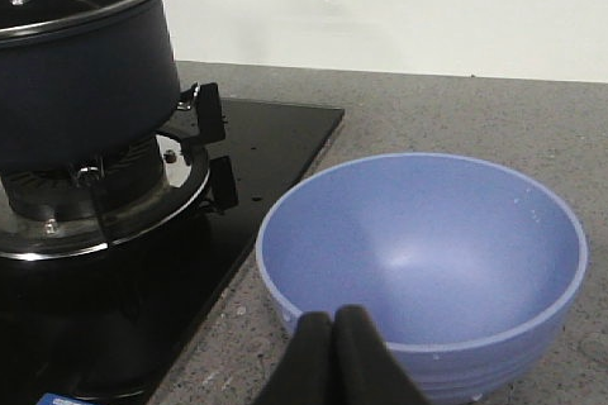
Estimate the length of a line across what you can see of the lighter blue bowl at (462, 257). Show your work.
Actual span ~ 14.9 cm
Edges: (286, 192), (559, 329)
Span in pixels = sqrt((559 - 286)**2 + (329 - 192)**2) = 305 px
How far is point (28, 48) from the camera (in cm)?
33.8
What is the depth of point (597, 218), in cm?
41.3
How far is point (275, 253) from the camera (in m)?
0.302
